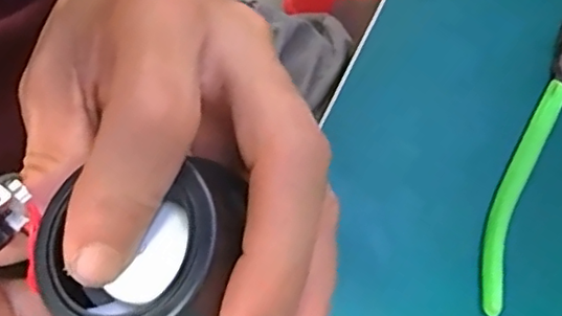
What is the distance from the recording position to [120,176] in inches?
5.62

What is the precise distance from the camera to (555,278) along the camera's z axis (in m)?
0.272

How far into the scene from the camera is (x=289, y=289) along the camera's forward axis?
5.95 inches

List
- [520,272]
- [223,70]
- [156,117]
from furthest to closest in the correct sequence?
[520,272]
[223,70]
[156,117]

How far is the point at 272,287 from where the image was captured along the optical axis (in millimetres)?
149

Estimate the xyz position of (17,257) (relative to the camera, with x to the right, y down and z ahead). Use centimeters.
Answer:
(-7.3, 2.8, 17.5)

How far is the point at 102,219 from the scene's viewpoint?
0.146m

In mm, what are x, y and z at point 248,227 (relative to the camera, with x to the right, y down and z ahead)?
(-8, 17, 152)

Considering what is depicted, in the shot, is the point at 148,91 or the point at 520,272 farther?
the point at 520,272

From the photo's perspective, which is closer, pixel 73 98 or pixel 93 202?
pixel 93 202

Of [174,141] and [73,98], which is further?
[73,98]

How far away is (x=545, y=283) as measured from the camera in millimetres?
272

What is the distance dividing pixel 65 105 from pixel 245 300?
83mm

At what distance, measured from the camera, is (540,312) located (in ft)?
0.884

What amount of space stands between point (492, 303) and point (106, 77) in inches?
7.27

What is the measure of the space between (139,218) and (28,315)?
0.170ft

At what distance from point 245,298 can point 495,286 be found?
0.512ft

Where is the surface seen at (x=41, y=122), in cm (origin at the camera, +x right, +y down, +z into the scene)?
(-7.1, -1.0, 18.7)

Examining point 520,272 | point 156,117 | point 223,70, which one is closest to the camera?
point 156,117

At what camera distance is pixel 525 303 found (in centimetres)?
27.1

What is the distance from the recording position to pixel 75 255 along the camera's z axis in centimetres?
15.0

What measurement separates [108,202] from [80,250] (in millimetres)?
15

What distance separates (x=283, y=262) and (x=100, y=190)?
0.149 ft
